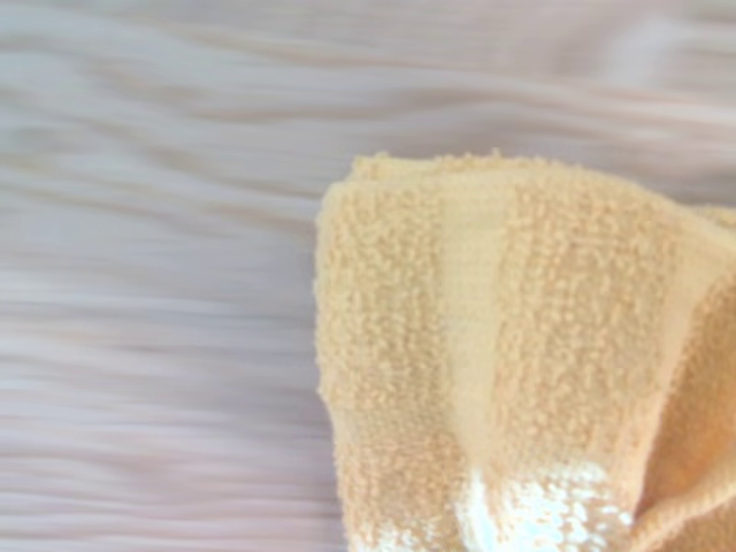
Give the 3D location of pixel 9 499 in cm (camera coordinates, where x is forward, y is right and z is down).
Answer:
(15.9, -8.4, 5.0)

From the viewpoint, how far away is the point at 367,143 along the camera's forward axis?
0.168 m

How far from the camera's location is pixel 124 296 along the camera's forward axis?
16.4 cm

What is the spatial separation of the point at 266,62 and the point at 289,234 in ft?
0.138

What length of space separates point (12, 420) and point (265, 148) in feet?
0.283

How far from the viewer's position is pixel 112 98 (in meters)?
0.166

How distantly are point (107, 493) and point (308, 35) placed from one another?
118 millimetres

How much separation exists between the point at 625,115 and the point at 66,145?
0.444 feet

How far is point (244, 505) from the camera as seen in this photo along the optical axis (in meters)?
0.161

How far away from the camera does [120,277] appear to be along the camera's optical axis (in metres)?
0.164

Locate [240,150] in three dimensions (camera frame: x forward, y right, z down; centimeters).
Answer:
(16.7, -3.3, -3.1)

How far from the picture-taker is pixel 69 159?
165mm

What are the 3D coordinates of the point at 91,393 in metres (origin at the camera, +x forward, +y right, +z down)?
(0.162, -0.067, 0.027)

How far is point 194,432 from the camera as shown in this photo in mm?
162

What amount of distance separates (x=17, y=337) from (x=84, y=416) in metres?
0.024

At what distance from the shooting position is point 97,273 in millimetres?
164

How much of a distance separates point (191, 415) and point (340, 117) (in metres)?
0.080

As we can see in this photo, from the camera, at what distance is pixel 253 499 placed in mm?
161
